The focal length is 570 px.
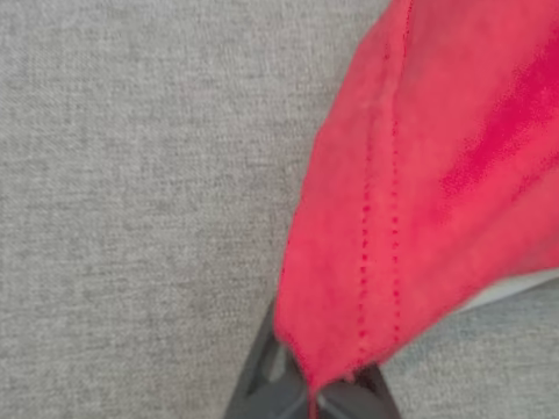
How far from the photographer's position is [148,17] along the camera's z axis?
0.179 metres

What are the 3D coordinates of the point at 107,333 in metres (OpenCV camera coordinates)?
(-0.042, 0.031, 0.140)

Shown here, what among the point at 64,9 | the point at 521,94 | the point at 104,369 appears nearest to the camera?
the point at 104,369

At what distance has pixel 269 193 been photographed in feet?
0.513

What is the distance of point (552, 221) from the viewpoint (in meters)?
0.137

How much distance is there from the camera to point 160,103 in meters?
0.166

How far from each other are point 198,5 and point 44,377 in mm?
116

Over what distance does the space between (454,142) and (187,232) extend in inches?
2.87

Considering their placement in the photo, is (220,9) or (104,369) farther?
(220,9)

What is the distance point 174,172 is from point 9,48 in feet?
0.204

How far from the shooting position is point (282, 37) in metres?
0.178

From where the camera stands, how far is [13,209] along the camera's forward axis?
5.96 inches

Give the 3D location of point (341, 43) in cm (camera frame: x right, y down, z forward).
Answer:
(1.9, -5.0, 17.8)

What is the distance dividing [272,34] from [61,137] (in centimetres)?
6.8

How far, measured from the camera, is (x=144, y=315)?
0.467ft

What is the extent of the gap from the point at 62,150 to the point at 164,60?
39mm

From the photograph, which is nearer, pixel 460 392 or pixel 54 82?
pixel 460 392

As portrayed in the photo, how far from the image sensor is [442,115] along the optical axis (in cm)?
14.7

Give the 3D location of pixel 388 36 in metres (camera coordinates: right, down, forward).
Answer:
(0.031, -0.049, 0.164)

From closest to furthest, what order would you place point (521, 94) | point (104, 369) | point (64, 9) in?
1. point (104, 369)
2. point (521, 94)
3. point (64, 9)

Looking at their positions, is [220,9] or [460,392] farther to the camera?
[220,9]

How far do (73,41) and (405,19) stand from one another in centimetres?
9.5

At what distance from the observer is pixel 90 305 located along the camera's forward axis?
142 mm
